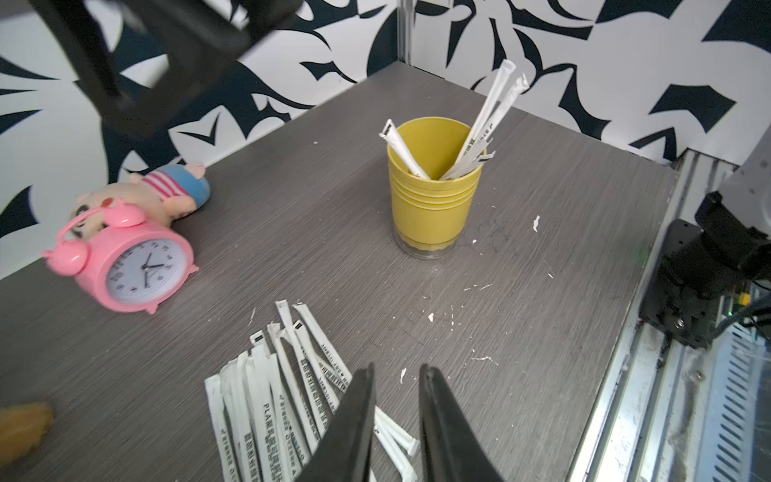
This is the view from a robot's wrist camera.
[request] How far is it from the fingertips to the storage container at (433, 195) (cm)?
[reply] 23.4
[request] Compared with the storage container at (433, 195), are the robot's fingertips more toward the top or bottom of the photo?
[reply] bottom
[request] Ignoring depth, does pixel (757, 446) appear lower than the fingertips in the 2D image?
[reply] yes
